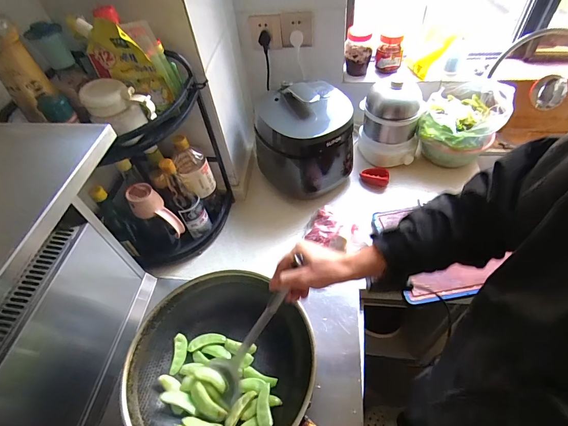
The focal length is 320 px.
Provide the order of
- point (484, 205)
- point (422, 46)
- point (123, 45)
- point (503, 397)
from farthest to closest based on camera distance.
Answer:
point (422, 46), point (123, 45), point (484, 205), point (503, 397)

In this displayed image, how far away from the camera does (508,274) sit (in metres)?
0.315

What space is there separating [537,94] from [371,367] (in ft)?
3.902

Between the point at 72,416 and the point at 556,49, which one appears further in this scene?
the point at 556,49

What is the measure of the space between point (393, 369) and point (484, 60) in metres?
1.236

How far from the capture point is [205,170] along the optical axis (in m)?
0.790

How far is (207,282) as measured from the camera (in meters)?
0.670

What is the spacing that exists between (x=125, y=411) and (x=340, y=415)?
0.378m

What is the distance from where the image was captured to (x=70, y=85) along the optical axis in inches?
22.40

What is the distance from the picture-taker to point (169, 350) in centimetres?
63.6

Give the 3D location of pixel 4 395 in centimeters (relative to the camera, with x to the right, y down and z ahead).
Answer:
(-56.8, 37.2, 66.9)

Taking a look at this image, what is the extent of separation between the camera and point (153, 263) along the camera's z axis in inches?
32.26

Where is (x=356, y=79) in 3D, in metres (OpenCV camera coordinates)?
(0.234, -0.427, 1.009)

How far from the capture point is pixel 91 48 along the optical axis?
547mm

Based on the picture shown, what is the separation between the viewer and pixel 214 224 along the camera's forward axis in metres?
0.891

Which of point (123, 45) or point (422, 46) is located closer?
point (123, 45)

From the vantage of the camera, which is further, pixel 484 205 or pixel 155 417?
pixel 155 417

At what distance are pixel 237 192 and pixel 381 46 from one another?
24.24 inches

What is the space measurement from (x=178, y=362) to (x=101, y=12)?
0.638m

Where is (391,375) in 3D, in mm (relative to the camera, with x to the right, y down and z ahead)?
(460, 694, 1349)

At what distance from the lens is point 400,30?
90.7 centimetres

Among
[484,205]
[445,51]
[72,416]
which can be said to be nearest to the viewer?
[484,205]

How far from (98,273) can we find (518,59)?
1339mm
